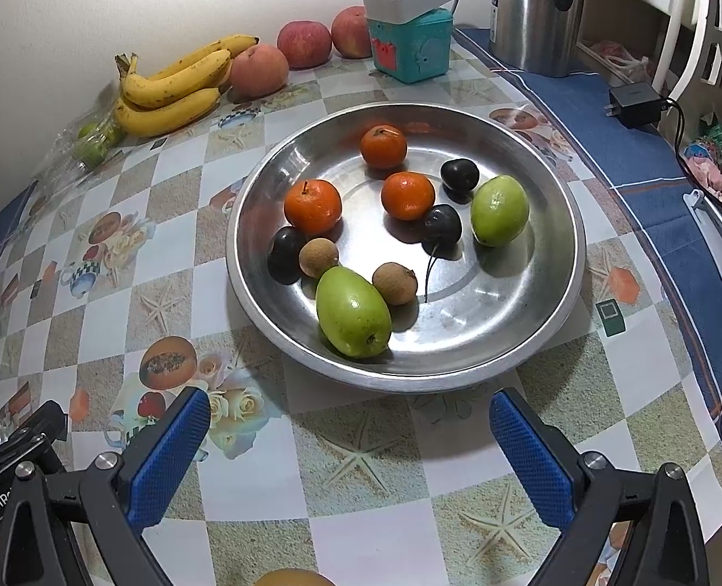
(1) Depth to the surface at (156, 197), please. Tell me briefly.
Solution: Somewhere near 28.4 centimeters.
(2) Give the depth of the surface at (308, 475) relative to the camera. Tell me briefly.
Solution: 16.3 centimeters, roughly.
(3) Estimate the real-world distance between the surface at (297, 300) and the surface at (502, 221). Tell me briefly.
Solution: 13.8 centimeters
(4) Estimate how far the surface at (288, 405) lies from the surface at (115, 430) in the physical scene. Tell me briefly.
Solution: roughly 14.1 centimeters
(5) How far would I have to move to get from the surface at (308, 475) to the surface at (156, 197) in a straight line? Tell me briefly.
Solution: Approximately 29.5 centimeters.
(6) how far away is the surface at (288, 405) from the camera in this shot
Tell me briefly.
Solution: About 18.2 centimeters from the camera.
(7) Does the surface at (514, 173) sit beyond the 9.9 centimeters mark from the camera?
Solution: yes
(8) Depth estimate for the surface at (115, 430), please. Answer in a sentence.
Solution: The camera is 17.9 centimeters from the surface at (115, 430).
